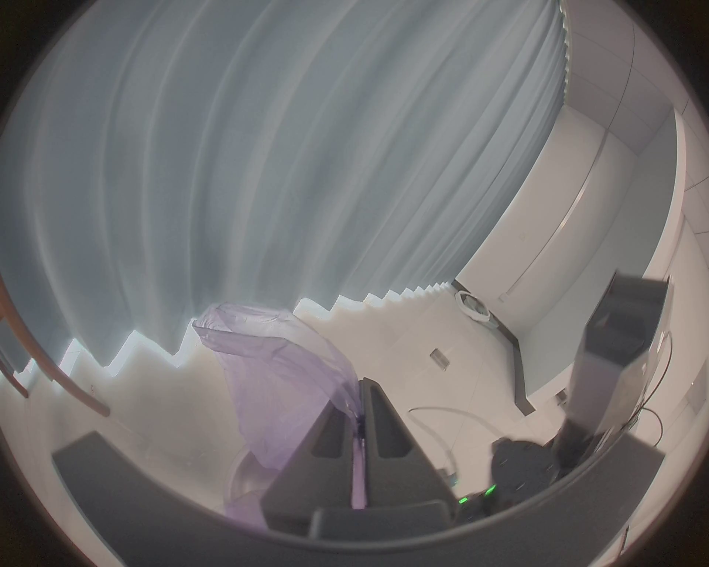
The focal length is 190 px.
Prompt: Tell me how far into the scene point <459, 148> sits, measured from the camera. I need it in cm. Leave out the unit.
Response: 54.6

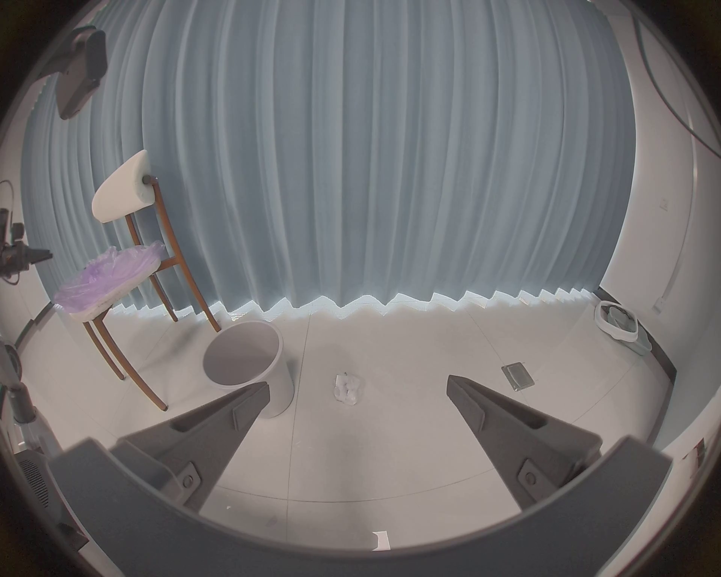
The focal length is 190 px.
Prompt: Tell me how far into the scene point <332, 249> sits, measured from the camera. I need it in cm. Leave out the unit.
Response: 77.4

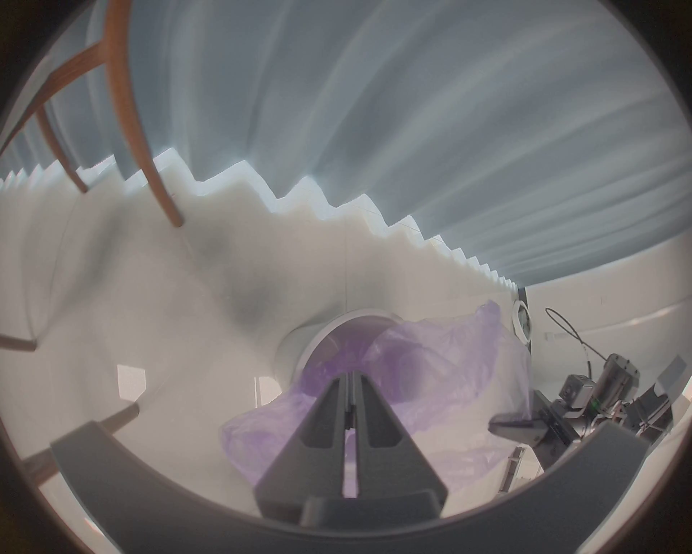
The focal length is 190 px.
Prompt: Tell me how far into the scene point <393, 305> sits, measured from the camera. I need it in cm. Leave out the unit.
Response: 58.4

